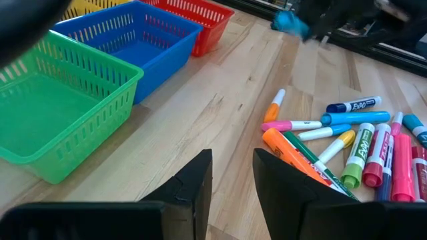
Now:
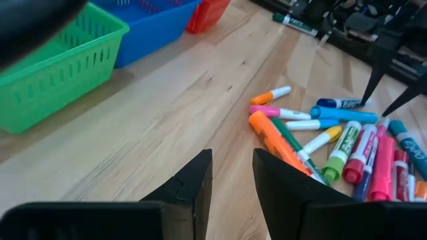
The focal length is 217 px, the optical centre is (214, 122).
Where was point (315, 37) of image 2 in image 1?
[315, 39]
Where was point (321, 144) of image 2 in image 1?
[336, 151]
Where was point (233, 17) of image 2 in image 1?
[232, 32]
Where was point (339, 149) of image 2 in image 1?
[356, 154]
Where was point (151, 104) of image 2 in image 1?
[170, 135]
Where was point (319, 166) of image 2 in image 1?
[338, 175]
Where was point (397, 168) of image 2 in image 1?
[417, 166]
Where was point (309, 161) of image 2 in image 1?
[327, 171]
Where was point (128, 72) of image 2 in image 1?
[144, 106]
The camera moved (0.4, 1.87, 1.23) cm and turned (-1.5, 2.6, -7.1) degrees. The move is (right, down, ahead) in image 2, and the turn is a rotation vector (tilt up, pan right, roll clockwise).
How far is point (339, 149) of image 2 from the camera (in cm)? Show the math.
In image 1: (356, 154)
Lens distortion: small
With the camera's turn undone = (356, 154) rotated by (1.5, -2.6, 7.1) degrees = (337, 164)
Parallax in y = 164 − 149 = 15 px
Pixels from centre = 164 − 122 = 42 px
Depth = (focal length × move down − pixels from centre × move ahead) / parallax = (217 × 1.87 − 42 × 1.23) / 15 = (405.79 − 51.66) / 15 = 354.13 / 15 = 23.6 cm
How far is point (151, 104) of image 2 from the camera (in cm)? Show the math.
In image 1: (170, 135)
Lens distortion: small
With the camera's turn undone = (170, 135) rotated by (1.5, -2.6, 7.1) degrees = (159, 123)
Parallax in y = 123 − 104 = 19 px
Pixels from centre = 123 − 122 = 1 px
Depth = (focal length × move down − pixels from centre × move ahead) / parallax = (217 × 1.87 − 1 × 1.23) / 19 = (405.79 − 1.23) / 19 = 404.56 / 19 = 21.3 cm
